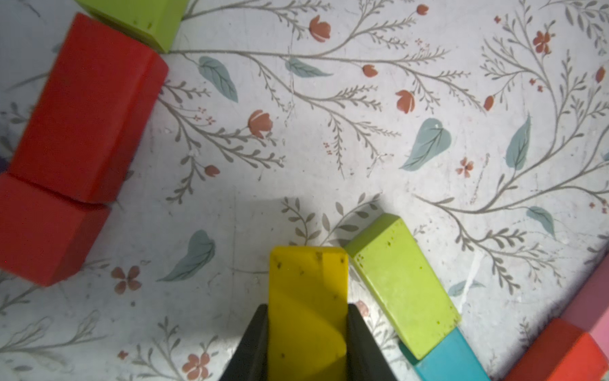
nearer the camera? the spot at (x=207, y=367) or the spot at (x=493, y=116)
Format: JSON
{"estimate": "spot at (x=207, y=367)"}

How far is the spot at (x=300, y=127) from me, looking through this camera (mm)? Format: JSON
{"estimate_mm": 112}

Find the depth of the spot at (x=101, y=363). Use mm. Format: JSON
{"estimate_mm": 100}

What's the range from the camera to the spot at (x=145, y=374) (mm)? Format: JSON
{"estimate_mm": 103}

